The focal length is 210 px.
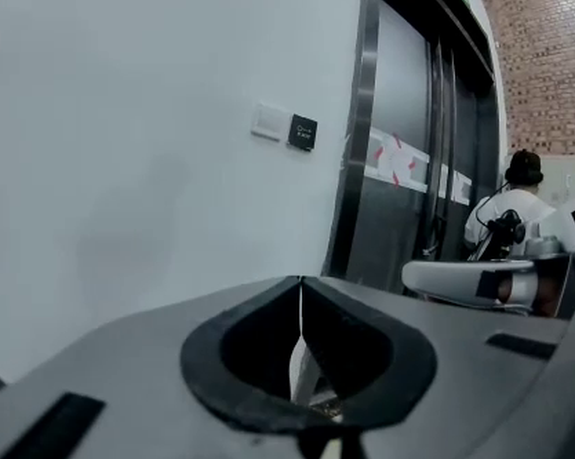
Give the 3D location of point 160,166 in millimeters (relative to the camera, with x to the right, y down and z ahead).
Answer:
(-300, -137, 433)

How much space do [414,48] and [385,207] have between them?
1130mm

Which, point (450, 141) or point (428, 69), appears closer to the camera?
point (428, 69)

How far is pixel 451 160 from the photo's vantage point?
1230 mm

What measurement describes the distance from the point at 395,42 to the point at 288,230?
1297 mm

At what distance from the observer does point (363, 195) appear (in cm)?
95.6

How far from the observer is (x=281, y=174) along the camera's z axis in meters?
0.565

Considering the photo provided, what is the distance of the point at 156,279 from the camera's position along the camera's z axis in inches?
19.48

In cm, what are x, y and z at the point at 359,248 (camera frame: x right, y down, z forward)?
(35.5, 10.4, 102.2)

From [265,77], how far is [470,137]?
2213 mm

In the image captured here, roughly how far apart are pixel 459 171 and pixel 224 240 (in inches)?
78.50

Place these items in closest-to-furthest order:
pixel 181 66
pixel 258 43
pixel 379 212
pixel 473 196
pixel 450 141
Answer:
1. pixel 181 66
2. pixel 258 43
3. pixel 379 212
4. pixel 450 141
5. pixel 473 196

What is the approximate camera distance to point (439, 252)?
136.4cm

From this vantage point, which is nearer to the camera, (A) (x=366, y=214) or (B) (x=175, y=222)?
(B) (x=175, y=222)

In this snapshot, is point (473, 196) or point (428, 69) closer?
point (428, 69)

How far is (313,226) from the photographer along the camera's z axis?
648 millimetres

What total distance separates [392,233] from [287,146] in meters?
0.878

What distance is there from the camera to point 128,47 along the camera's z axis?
0.310 meters

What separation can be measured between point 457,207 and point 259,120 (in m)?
1.907

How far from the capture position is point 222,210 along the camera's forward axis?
0.523 meters

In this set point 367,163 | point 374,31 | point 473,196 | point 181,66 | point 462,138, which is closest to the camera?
point 181,66

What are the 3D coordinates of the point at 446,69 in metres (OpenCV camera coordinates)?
(1.289, -1.222, 1.082)

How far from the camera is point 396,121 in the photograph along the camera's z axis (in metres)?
0.964
